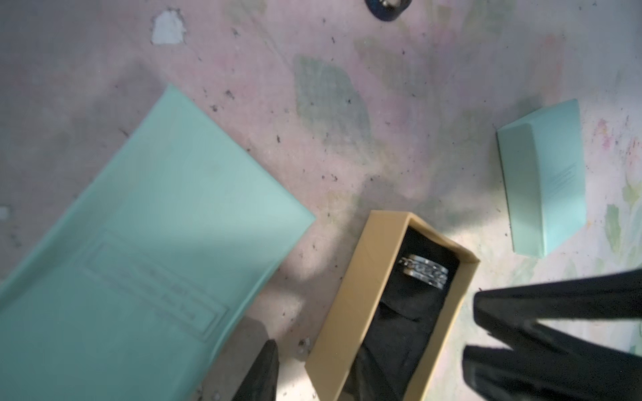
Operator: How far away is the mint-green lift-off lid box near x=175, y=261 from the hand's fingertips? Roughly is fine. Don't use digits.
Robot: seven centimetres
